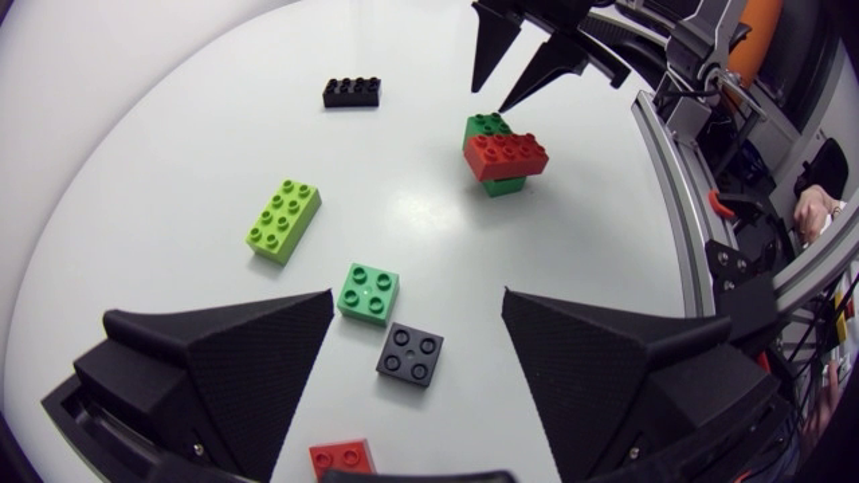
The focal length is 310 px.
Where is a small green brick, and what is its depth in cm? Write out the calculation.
Location: (368, 291)
Edge pixels: (342, 287), (394, 302)
Apparent size = sqrt((394 - 342)^2 + (302 - 287)^2) = 54 px
Actual size: about 3.3 cm
Distance from the camera = focal length * actual size / apparent size = 310 * 3.3 / 54 = 18.9 cm
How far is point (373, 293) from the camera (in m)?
0.181
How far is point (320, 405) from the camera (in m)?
0.155
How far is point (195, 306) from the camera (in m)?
0.183
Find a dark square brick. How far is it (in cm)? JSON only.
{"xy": [411, 354], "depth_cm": 16.1}
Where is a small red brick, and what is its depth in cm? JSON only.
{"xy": [340, 460], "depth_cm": 12.2}
